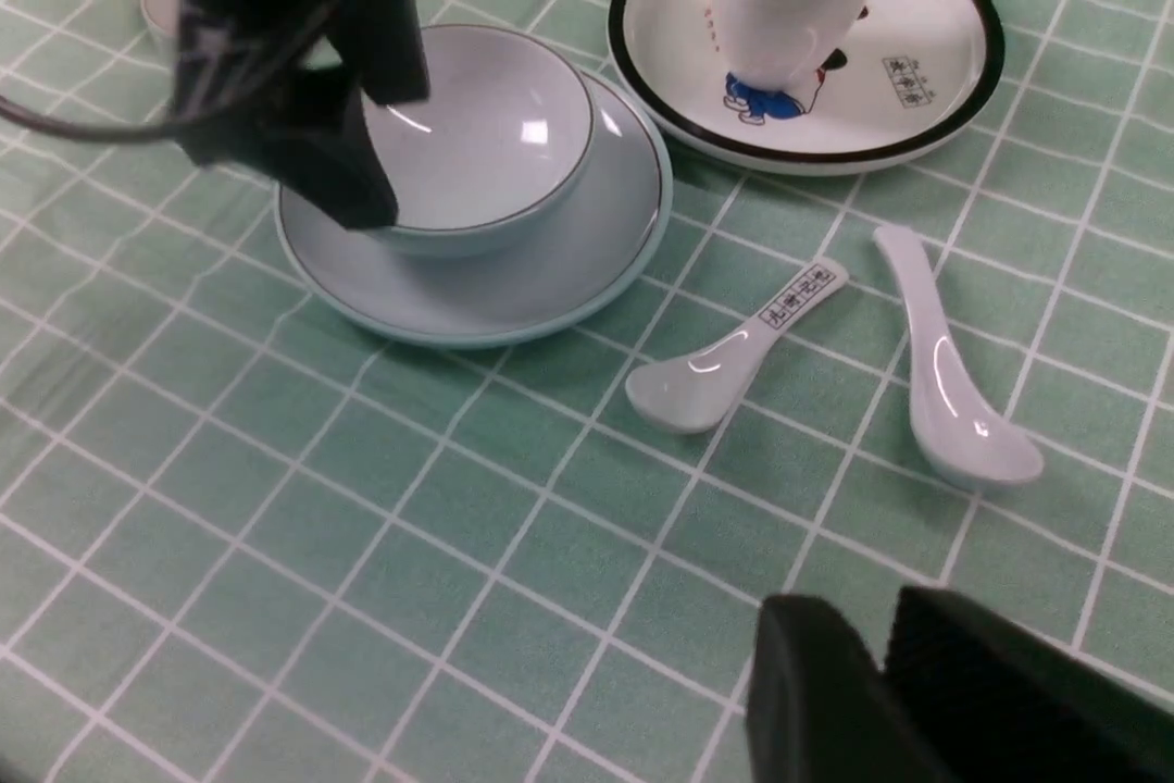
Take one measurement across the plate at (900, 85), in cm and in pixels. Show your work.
True size ≈ 17.2 cm
Edges: (627, 88), (995, 88)
Apparent size = 995 - 627 = 368 px
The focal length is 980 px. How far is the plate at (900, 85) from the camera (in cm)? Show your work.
Distance from the camera = focal length × true size / apparent size = 980 × 17.2 / 368 = 45.8 cm
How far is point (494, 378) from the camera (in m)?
0.423
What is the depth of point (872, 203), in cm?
46.3
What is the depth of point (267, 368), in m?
0.432
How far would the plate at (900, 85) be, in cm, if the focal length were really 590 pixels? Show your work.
Distance from the camera = focal length × true size / apparent size = 590 × 17.2 / 368 = 27.6 cm
